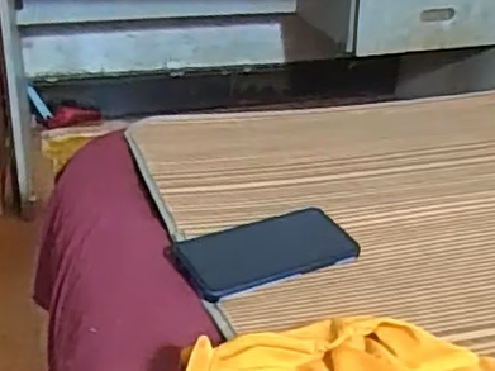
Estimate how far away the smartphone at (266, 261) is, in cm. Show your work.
Edge pixels: (183, 276), (348, 233)
Actual size across the line of sight ≈ 15.5 cm
Apparent size = √((348 − 183)² + (276 − 233)²) = 171 px
Focal length ≈ 750 px
Depth = focal length × actual size / apparent size = 750 × 15.5 / 171 = 68.0 cm
